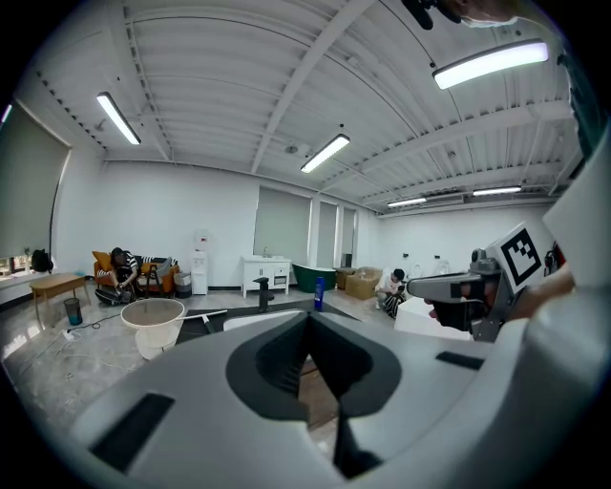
**Question:** Camera-wise, the surface at (357, 316) or the surface at (421, 199), which is closer?
**Answer:** surface at (357, 316)

**Question:** Who is nearer to the camera, the surface at (411, 176) or the surface at (421, 208)?
**Answer:** surface at (411, 176)

**Question:** From this vantage point, how far off is the surface at (253, 305) (metres)? Just the number.
**Answer:** 2.31

**Question:** In the actual world, the surface at (253, 305) is how far from the surface at (421, 199) (metres)? Just the number.
**Answer:** 4.56

**Question:** What's the z-distance of the surface at (278, 203) from the camera (metres)? Just the number.
**Answer:** 3.50

**Question:** What's the distance between the surface at (421, 208) and the surface at (187, 138) (metres)? Just the number.
**Answer:** 6.22

